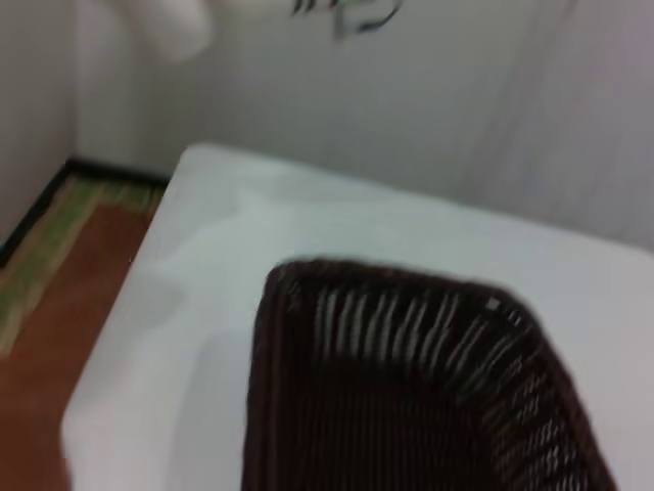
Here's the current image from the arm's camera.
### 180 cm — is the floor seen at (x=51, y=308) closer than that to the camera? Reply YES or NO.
YES

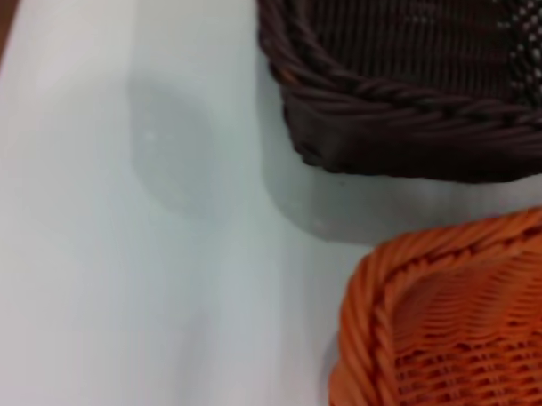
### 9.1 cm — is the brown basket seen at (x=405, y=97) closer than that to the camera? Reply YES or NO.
NO

